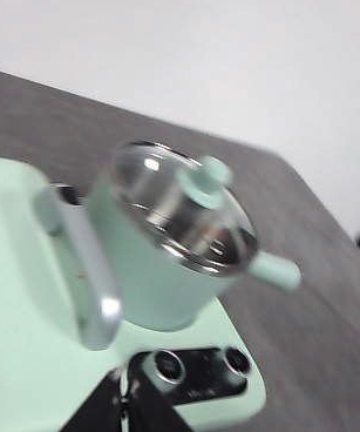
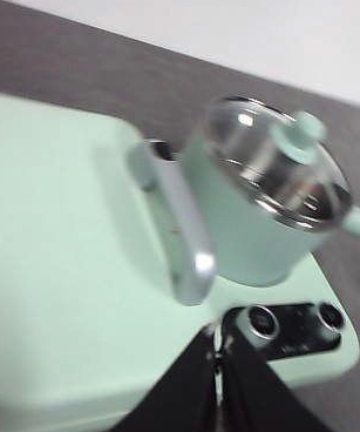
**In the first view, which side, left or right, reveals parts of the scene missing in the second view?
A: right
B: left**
A

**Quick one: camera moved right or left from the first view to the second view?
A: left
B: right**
A

